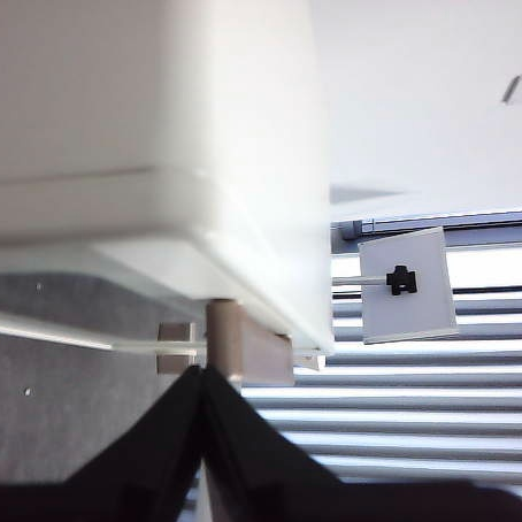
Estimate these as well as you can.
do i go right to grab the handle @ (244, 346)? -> Yes.
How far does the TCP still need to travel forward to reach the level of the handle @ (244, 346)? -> 5.2 centimeters in the pointing direction.
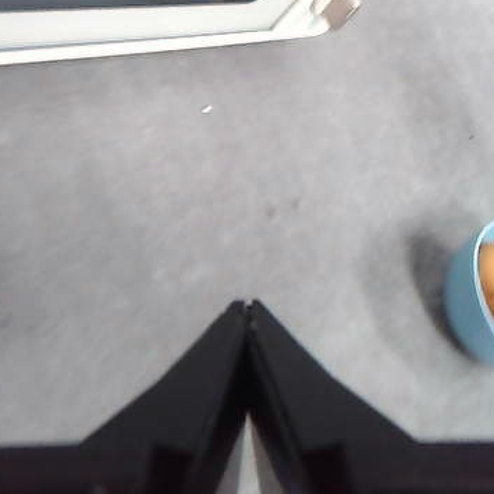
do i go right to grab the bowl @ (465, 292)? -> Yes.
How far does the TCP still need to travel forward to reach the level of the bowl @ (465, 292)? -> 29.6 centimeters in the pointing direction.
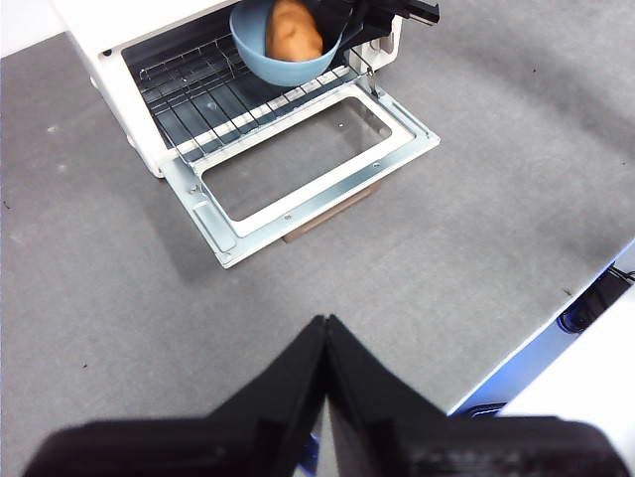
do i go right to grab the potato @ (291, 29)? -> No.
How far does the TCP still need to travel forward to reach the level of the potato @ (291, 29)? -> 42.0 centimeters in the pointing direction.
